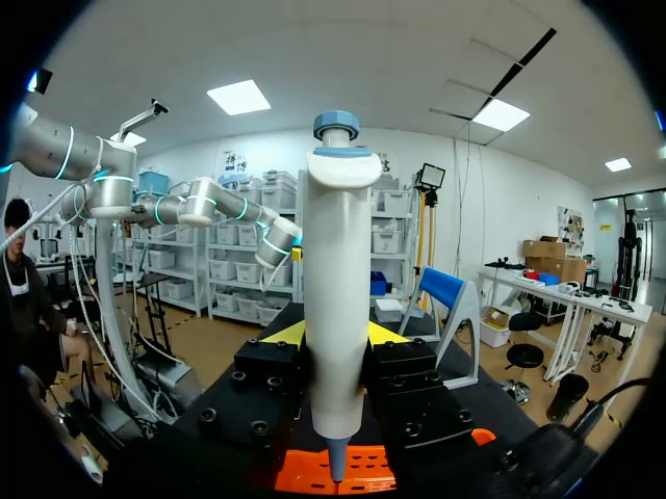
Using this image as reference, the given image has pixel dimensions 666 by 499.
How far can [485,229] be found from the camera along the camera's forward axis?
2.641 meters

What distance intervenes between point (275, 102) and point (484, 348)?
3618 mm

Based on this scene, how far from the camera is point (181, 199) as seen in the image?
68.8 centimetres

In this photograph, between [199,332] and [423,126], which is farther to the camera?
[423,126]

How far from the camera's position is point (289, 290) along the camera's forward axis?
2267 mm

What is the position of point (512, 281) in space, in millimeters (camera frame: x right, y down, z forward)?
(1788, 394, 1695)

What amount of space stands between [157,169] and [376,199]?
3977mm

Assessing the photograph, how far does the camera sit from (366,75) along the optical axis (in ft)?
5.353

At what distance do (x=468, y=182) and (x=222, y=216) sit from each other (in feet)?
11.409

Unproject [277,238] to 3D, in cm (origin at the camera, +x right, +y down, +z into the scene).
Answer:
(-19.2, -1.4, 68.4)

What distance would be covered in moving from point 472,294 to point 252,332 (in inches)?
92.82

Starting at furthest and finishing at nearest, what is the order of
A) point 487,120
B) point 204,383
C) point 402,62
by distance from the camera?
1. point 487,120
2. point 402,62
3. point 204,383

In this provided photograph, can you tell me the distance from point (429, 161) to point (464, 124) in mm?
757

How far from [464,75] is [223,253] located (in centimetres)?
357.0

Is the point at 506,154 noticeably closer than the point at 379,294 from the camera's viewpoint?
No

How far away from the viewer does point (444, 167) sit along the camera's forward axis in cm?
265.9

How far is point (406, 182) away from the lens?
2.693 m

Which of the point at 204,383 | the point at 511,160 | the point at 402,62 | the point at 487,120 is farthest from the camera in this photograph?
the point at 511,160

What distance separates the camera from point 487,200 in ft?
8.638

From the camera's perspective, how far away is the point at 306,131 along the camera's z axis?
2770 mm

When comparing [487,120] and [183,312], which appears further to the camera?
[183,312]

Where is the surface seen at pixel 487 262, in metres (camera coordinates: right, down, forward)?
(2.174, 0.286, 2.643)

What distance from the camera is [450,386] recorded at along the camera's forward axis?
38.6cm
